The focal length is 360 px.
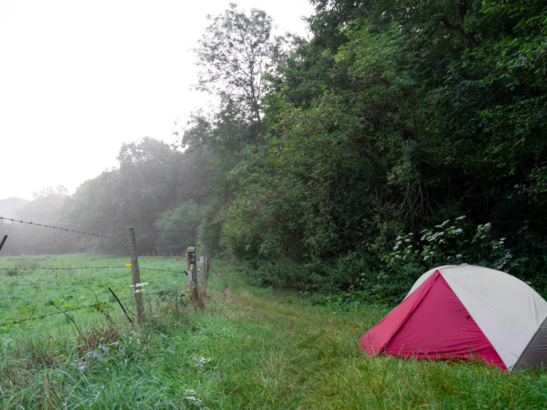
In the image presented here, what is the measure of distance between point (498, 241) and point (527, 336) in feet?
18.3

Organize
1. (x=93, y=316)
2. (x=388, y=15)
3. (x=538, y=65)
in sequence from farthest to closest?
(x=388, y=15) → (x=93, y=316) → (x=538, y=65)

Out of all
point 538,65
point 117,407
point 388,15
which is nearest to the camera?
point 117,407

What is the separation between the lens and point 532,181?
24.3 ft

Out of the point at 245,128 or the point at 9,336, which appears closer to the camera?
the point at 9,336

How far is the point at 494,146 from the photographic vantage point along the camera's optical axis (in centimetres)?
706

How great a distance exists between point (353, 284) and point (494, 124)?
532cm

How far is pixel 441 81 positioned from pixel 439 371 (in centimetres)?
810

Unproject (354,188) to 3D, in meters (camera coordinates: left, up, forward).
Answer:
(-2.64, 0.51, 11.36)

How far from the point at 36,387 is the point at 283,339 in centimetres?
314

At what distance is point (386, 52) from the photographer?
8454 mm

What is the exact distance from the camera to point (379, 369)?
3342 mm

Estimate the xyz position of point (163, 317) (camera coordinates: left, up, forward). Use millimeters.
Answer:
(1551, -1600, 5114)

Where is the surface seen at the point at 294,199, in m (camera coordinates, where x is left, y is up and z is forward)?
(-0.73, 0.19, 11.87)

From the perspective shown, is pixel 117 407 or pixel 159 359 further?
pixel 159 359

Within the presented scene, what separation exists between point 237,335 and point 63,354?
2.15m

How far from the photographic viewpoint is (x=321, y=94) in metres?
11.9

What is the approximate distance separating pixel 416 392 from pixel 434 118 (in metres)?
7.37

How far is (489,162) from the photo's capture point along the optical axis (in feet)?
25.7

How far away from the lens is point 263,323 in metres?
6.30

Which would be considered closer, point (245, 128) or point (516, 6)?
point (516, 6)

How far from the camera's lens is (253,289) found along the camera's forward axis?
1282cm

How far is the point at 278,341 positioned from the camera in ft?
16.7
